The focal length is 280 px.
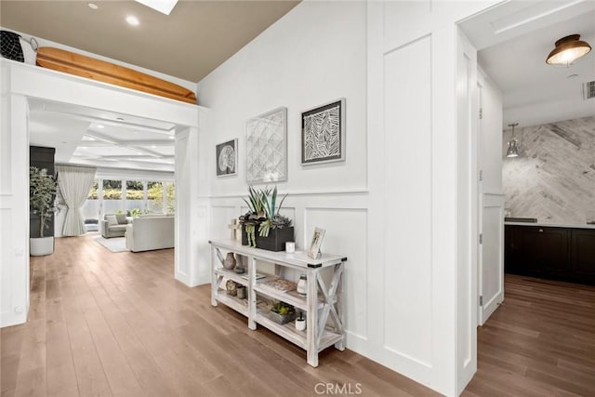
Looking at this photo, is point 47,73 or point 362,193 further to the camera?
point 47,73

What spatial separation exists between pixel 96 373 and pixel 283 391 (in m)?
1.25

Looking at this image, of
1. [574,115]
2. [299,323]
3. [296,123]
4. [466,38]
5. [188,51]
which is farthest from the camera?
[574,115]

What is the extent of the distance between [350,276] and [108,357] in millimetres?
1866

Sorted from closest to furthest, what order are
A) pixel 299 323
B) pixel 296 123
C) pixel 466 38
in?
pixel 466 38, pixel 299 323, pixel 296 123

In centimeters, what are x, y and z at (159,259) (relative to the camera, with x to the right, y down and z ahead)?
(-268, 119, 544)

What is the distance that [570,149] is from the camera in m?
4.36

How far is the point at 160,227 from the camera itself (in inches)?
258

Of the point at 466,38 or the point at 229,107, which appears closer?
the point at 466,38

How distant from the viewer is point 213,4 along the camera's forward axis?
2594mm

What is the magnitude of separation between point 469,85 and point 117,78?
3.59m

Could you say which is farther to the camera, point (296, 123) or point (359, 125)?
point (296, 123)

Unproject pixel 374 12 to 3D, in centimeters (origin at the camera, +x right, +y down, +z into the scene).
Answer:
(54, -131, 197)

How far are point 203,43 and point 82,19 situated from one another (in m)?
1.15

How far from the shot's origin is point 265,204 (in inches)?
103

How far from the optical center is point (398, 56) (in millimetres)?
1858

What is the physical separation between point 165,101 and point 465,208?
3550 millimetres

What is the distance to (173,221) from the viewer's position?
673 centimetres

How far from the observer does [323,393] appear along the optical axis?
65.0 inches

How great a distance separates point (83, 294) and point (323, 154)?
134 inches

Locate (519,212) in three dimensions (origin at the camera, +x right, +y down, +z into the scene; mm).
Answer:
(3840, 241, 4859)

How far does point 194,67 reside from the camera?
3.80 metres

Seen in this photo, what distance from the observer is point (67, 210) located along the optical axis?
9406 millimetres
